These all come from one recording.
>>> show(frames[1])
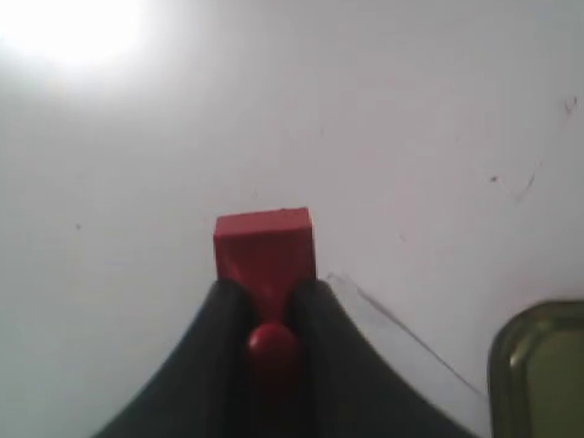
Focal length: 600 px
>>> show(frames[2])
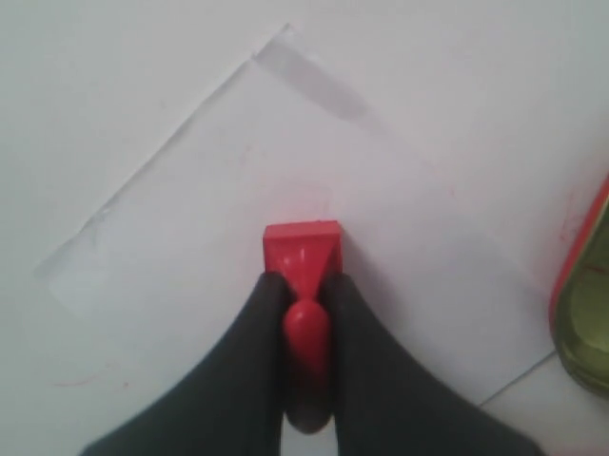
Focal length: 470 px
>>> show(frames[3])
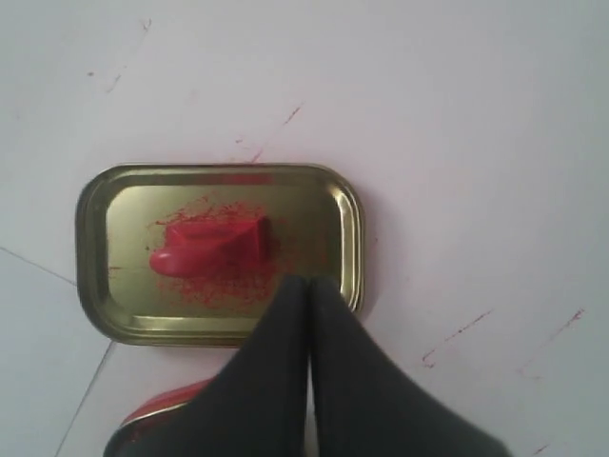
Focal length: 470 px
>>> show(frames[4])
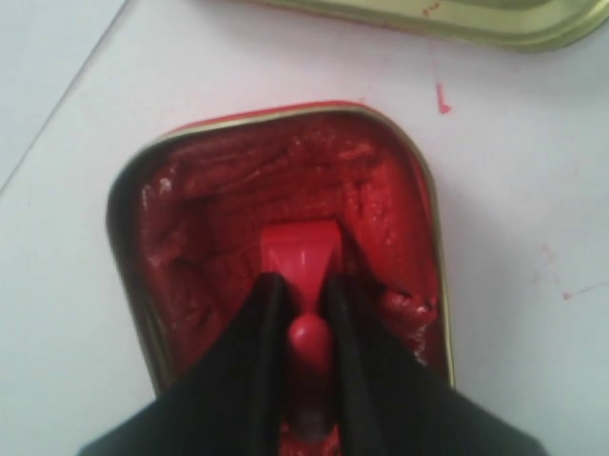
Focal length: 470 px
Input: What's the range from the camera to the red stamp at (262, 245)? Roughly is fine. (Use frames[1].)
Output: It's about 11 centimeters away.
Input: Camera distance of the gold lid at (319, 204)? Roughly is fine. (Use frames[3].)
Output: 22 centimeters.
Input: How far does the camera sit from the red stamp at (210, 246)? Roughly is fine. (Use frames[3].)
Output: Roughly 22 centimeters from the viewpoint.
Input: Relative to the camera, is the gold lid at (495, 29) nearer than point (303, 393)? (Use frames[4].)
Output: no
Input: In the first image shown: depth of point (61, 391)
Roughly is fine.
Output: Depth: 40 centimeters.
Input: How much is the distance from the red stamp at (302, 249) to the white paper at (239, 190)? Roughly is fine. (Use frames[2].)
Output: Roughly 3 centimeters in a straight line.
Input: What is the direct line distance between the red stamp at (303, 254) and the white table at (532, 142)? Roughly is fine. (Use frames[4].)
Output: Roughly 7 centimeters in a straight line.
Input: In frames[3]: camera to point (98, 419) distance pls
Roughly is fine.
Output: 24 centimeters or so.
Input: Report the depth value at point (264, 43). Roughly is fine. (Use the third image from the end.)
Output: Around 13 centimeters.
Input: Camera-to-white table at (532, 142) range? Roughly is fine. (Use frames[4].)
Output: Close to 13 centimeters.
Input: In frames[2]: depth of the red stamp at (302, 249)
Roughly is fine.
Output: Approximately 12 centimeters.
